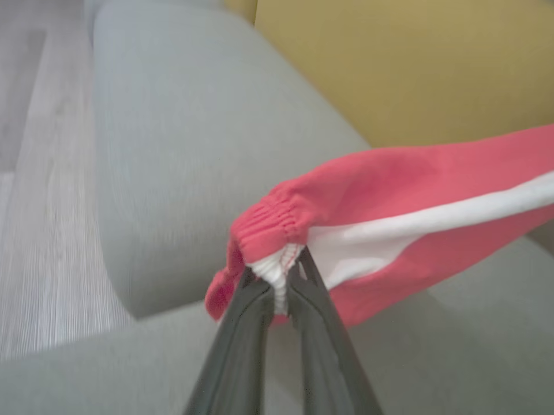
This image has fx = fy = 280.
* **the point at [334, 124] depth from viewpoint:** 0.686 meters
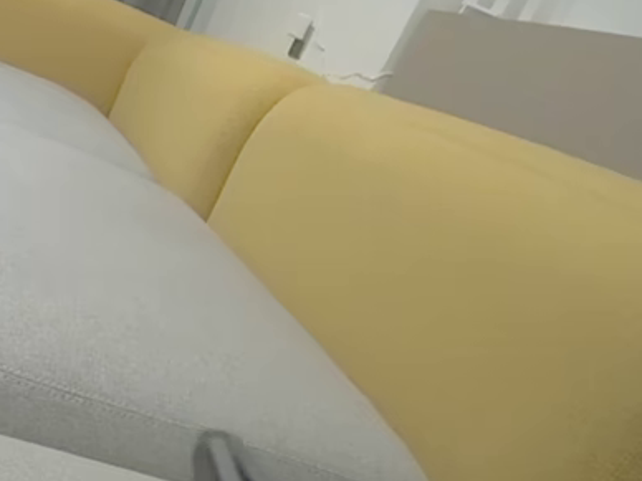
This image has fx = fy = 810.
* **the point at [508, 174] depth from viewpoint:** 1.137 meters
